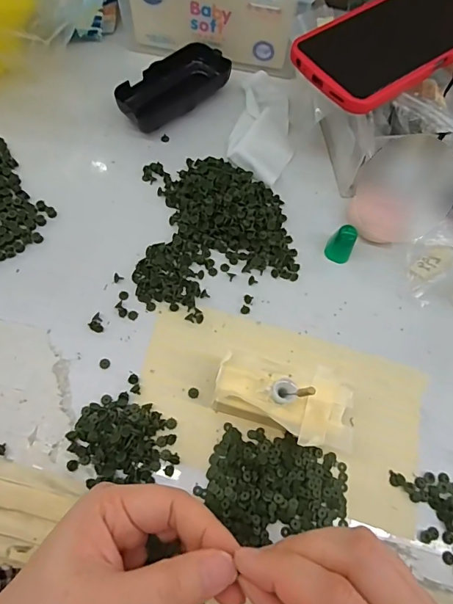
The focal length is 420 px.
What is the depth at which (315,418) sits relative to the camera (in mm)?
259

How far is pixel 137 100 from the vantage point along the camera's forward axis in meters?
0.38

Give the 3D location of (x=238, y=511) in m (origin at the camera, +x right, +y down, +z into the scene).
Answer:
(0.008, 0.129, 0.262)

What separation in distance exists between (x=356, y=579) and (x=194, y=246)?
0.24m

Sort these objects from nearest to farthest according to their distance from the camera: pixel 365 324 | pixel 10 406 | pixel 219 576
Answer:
pixel 219 576 < pixel 10 406 < pixel 365 324

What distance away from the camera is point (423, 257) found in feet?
1.12

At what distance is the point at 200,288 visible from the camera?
0.32 m

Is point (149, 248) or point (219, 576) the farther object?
point (149, 248)

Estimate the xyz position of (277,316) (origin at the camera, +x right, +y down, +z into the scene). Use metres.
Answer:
(0.039, 0.011, 0.320)

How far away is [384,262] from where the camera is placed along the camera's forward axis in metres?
0.34

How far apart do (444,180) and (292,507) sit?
0.25 metres

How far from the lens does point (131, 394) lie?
0.29 m

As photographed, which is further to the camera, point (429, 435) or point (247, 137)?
point (247, 137)

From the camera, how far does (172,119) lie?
1.253 ft

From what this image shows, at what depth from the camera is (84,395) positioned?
0.29 metres

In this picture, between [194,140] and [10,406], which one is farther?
[194,140]

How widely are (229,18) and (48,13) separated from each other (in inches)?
6.16

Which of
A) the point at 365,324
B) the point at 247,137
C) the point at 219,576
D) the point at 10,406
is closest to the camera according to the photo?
the point at 219,576

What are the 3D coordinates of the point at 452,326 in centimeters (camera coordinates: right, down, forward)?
(17.2, 1.8, 32.6)

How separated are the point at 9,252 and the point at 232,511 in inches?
9.78

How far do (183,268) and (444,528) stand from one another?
9.69 inches

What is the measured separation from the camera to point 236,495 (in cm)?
26.6

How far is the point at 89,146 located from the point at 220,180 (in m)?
0.12
